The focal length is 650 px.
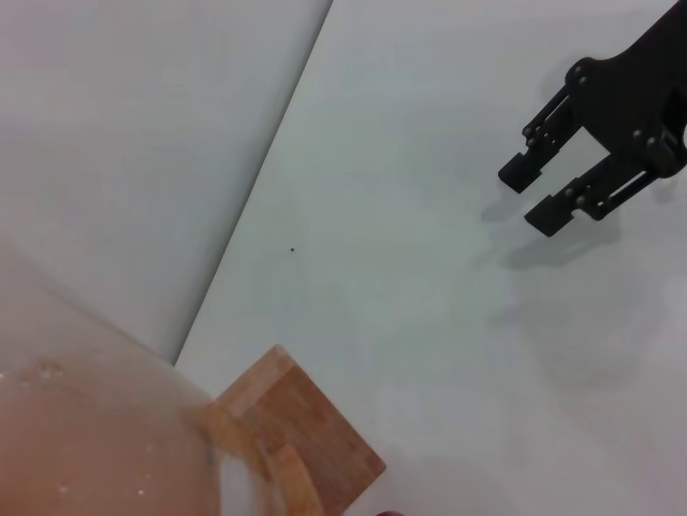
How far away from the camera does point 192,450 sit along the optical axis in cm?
20.3

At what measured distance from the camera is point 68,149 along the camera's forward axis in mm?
377

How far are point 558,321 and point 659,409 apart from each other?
6.8cm

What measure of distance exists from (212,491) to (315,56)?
44.6 centimetres

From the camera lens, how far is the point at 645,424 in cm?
32.8

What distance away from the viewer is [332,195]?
481mm

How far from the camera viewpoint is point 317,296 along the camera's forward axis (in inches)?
17.19

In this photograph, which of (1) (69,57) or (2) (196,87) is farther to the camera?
(2) (196,87)

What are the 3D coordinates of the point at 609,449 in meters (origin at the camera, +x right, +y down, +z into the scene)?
(0.136, 0.093, 0.328)

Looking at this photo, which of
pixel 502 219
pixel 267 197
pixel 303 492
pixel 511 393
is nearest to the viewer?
pixel 303 492

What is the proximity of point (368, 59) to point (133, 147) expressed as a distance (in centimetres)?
22.3

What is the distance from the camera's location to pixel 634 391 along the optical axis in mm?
338

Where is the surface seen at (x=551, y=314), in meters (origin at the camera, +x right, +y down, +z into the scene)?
(0.123, 0.030, 0.375)

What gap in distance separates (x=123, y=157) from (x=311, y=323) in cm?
15.9

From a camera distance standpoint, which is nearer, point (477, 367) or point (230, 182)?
point (477, 367)

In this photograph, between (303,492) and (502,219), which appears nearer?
(303,492)

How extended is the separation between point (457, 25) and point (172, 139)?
250mm

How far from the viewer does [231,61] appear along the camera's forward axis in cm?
50.4

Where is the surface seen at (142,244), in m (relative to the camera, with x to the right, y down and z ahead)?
(-0.126, -0.011, 0.429)

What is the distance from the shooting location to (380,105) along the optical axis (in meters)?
0.513

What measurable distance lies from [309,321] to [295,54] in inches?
10.56

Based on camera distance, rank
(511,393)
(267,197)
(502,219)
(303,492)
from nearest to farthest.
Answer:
(303,492) → (511,393) → (502,219) → (267,197)

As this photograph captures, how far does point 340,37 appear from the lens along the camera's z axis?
22.63 inches
